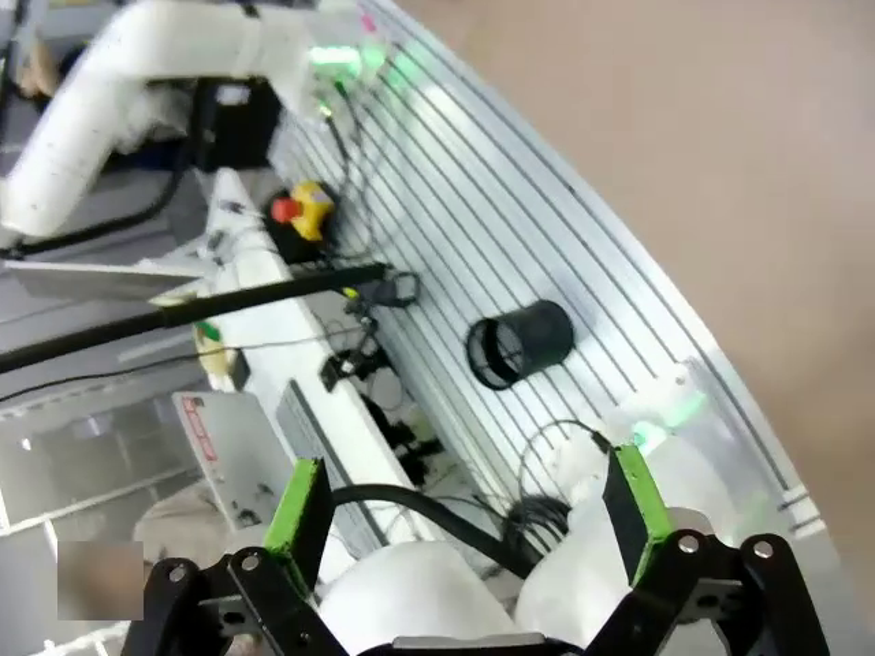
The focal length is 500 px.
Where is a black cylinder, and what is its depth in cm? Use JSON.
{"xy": [520, 343], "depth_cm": 50.3}
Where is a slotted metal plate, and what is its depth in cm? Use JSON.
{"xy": [547, 233], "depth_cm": 55.0}
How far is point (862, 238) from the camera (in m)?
0.210
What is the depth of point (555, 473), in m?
0.616
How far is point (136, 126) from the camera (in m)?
1.982
